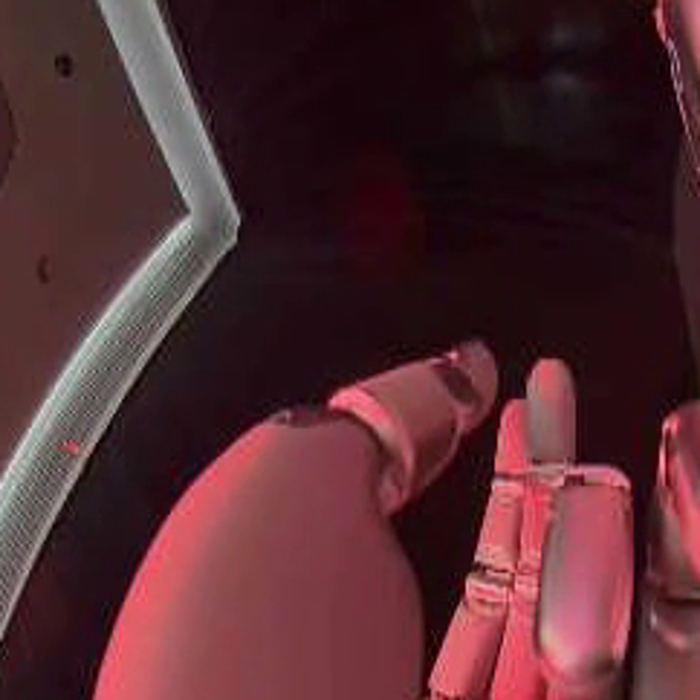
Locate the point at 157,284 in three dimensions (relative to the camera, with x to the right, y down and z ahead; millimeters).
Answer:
(-972, -303, 1918)

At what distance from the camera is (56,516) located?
1.387 metres

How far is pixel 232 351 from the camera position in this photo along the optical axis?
1515 mm

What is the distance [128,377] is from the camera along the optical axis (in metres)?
1.723

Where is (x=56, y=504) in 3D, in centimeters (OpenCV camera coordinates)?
(-128.5, 43.2, 138.8)

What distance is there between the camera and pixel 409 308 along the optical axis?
46.62 inches

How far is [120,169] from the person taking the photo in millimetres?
1927

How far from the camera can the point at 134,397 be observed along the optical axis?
168.9 cm

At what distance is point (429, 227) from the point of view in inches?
45.11

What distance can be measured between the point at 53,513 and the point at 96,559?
0.371m

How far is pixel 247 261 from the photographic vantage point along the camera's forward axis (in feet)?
6.289

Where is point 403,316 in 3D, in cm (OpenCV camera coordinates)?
(15.6, -8.1, 117.4)

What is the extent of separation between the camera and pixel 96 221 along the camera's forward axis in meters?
1.795
